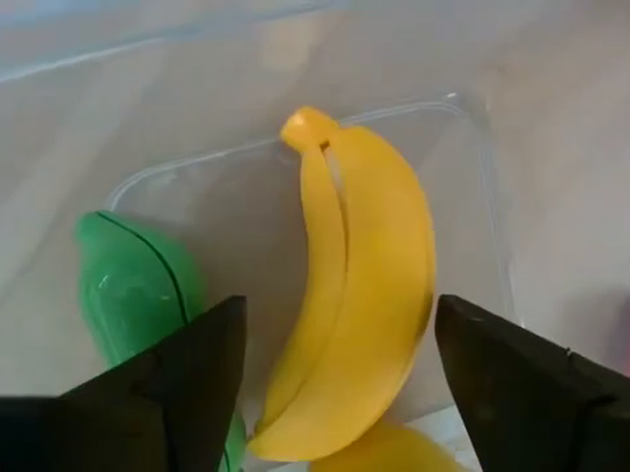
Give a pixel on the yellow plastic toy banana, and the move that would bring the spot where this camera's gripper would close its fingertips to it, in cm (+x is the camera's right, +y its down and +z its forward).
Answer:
(358, 275), offset (0.6, -1.1, -1.0)

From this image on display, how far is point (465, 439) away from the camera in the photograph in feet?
0.503

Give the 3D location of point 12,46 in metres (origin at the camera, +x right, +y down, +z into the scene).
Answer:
(-0.079, -0.049, 0.106)

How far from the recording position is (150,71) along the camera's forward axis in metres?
0.114

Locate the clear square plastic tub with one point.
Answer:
(196, 171)

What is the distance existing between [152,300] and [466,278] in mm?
100

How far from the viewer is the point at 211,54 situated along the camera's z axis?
117 millimetres

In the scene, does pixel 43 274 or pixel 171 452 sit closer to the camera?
pixel 171 452

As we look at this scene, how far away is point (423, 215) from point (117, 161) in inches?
3.28

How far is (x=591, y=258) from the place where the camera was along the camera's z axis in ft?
0.507

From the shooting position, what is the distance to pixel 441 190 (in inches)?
5.41

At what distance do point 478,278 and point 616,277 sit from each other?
0.183ft

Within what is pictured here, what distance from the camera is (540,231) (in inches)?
5.81

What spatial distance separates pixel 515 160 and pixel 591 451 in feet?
0.335

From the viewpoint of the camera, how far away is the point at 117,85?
4.44 inches

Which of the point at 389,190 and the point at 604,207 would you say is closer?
the point at 389,190

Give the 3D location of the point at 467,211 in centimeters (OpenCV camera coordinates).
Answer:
(4.9, -0.8, 14.0)

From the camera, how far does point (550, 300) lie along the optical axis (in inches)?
6.02
